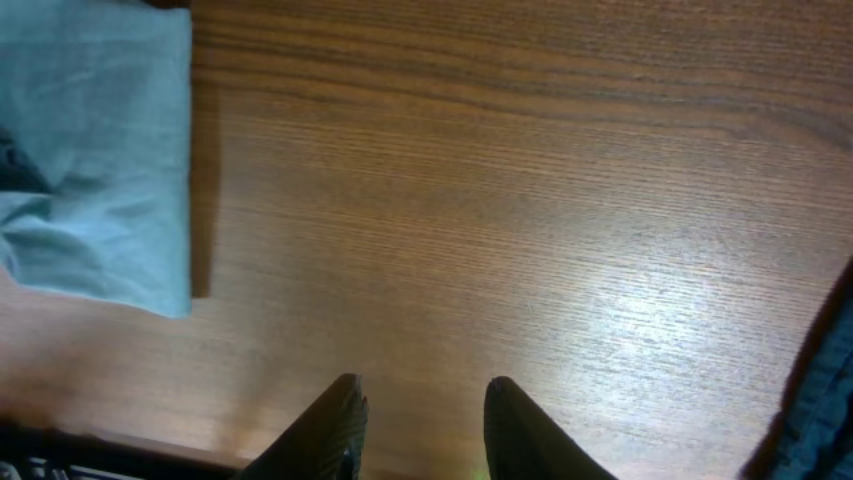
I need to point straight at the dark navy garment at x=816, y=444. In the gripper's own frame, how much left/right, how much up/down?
22.3 centimeters right, 13.7 centimeters down
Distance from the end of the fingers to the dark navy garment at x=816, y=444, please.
Roughly 28.2 centimeters
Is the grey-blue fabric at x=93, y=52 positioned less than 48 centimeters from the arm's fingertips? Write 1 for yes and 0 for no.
1
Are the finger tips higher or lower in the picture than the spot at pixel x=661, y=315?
Lower
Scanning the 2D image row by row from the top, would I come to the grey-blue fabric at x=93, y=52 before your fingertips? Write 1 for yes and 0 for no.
1
